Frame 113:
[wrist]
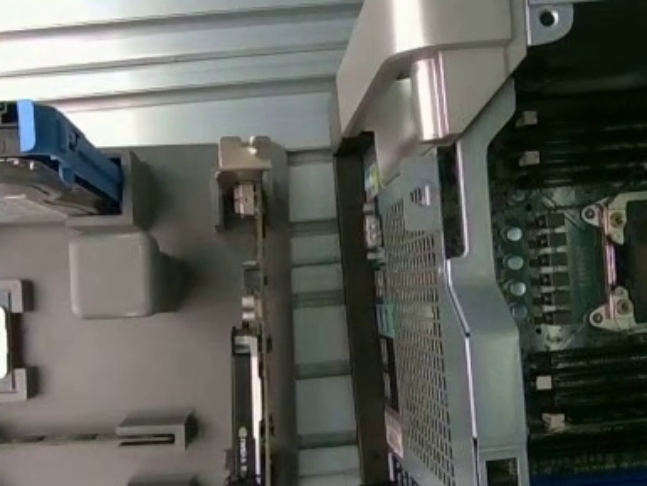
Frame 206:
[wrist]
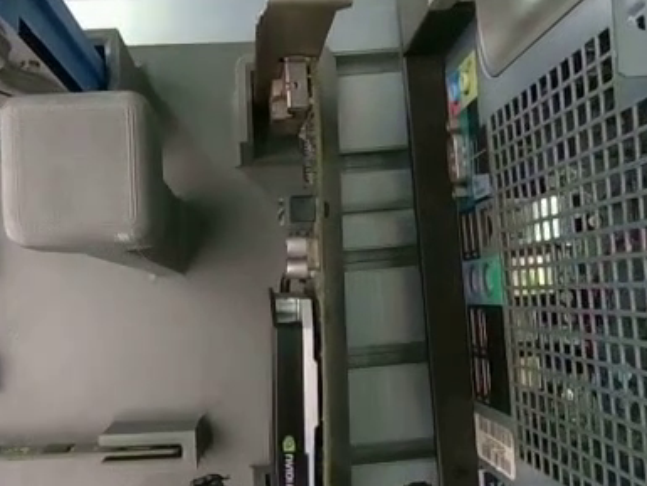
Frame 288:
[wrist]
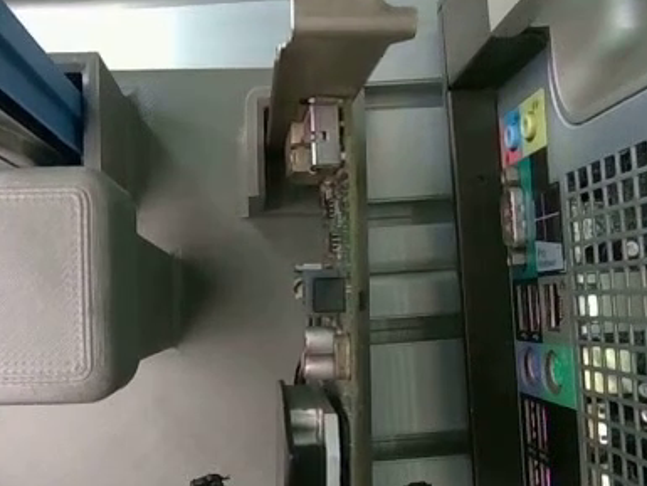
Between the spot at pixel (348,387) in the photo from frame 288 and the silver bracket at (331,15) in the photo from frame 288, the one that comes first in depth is the silver bracket at (331,15) in the photo from frame 288.
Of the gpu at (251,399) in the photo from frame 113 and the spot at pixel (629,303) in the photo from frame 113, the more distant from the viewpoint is the spot at pixel (629,303) in the photo from frame 113.
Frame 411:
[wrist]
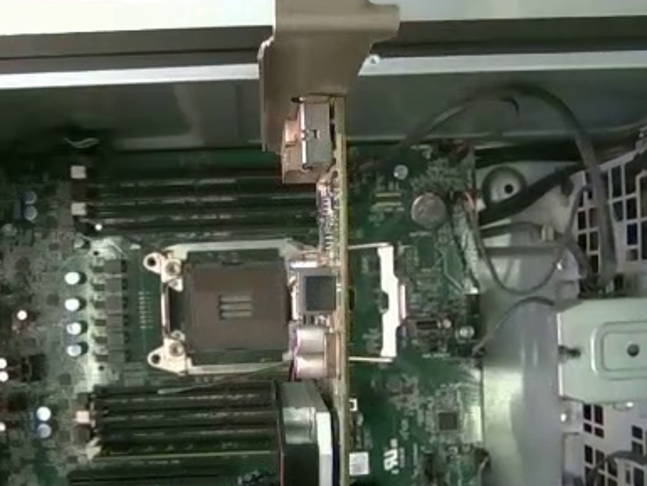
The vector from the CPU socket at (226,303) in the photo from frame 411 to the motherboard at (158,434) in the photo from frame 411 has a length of 0.085m.
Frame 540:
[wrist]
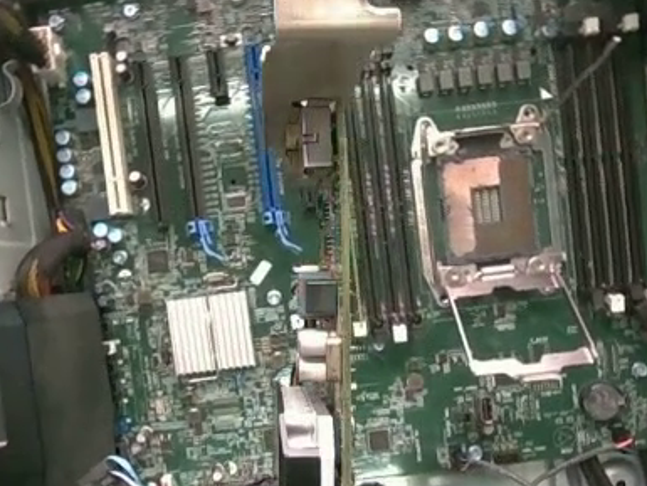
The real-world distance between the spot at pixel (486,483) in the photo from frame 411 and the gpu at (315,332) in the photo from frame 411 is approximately 0.291m.
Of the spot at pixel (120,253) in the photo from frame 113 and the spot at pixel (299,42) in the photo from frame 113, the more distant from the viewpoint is the spot at pixel (299,42) in the photo from frame 113.
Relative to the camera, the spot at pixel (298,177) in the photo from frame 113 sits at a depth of 0.375m.
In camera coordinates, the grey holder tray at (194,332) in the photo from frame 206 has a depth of 0.259m.
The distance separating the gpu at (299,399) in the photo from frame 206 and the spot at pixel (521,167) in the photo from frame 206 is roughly 0.094m.
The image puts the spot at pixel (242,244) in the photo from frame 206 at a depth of 0.263m.
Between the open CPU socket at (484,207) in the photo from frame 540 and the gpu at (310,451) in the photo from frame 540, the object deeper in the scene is the open CPU socket.
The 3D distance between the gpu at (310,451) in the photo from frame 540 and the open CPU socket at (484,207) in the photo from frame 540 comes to 0.261m.
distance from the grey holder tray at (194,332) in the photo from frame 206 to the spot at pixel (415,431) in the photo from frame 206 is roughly 0.099m
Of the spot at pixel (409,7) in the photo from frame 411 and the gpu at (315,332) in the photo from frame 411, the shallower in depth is the gpu at (315,332) in the photo from frame 411.
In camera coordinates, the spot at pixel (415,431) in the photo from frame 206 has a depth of 0.269m.
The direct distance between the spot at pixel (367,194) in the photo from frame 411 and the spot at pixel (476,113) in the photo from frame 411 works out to 0.081m.
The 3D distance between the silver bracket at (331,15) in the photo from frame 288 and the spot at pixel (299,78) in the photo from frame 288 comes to 0.024m.
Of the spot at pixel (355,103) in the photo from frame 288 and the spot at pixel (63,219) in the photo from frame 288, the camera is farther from the spot at pixel (355,103) in the photo from frame 288.
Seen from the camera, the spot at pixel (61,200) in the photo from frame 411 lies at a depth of 0.377m.
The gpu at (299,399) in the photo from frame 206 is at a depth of 0.185m.
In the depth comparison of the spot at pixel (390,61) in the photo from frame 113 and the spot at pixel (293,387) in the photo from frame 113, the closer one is the spot at pixel (390,61) in the photo from frame 113.
